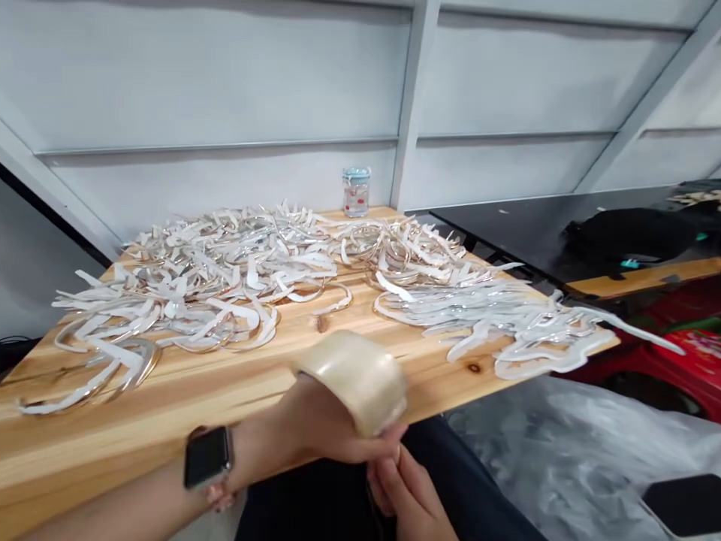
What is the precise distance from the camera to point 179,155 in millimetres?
596

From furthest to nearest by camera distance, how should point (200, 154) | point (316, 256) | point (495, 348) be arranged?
point (200, 154) > point (316, 256) > point (495, 348)

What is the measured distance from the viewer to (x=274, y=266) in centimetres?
47.1

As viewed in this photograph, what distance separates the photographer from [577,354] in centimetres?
32.1

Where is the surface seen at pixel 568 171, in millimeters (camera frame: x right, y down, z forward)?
(841, -539, 998)

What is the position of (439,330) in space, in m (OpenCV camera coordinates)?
(0.112, 0.116, 0.345)

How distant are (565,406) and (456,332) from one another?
573 mm

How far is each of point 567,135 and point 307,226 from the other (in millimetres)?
1010

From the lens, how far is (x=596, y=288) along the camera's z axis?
1.566 ft

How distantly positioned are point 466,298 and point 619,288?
1.119 feet

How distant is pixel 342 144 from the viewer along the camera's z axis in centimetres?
68.5

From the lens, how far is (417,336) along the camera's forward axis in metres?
0.34

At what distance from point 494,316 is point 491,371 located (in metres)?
0.11

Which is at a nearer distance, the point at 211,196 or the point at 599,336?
the point at 599,336

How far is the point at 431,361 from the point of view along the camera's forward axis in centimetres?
30.7

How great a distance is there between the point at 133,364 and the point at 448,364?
40.5cm

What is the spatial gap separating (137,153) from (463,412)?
138.1cm

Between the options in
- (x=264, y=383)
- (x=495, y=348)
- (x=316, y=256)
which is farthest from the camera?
(x=316, y=256)

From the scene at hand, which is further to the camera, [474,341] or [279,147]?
[279,147]

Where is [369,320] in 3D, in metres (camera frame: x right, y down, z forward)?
(0.012, 0.103, 0.370)

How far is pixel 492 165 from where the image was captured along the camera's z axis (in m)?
0.87

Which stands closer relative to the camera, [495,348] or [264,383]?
[264,383]

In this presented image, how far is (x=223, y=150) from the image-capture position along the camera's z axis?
0.62m
